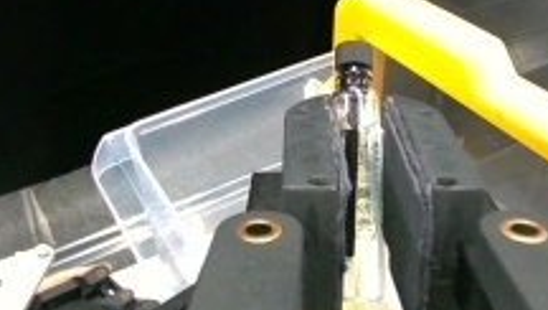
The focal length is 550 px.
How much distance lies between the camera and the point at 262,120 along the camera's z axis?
0.650 feet

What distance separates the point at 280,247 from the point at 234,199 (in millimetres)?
143

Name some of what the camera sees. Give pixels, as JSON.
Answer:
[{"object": "small glass vial", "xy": [356, 77]}, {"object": "clear drawer", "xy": [181, 153]}]

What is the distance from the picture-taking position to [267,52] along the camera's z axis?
1.436m

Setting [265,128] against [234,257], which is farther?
[265,128]

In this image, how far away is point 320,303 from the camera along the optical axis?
0.085 m

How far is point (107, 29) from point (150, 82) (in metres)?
0.178

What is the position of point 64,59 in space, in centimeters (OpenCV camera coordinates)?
(-45.3, -20.9, 121.6)

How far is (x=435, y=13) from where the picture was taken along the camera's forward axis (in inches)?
6.93

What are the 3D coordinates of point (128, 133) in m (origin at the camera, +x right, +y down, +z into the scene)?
(-0.043, -0.007, 0.169)

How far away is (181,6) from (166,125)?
3.756 ft

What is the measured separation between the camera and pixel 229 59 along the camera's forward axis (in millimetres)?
1400

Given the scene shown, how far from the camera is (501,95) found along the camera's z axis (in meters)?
0.152

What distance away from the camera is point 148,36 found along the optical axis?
1.267 m

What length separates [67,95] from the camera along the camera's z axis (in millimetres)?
1272

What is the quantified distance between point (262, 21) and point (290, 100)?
1.218 meters

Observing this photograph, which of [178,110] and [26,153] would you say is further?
[26,153]
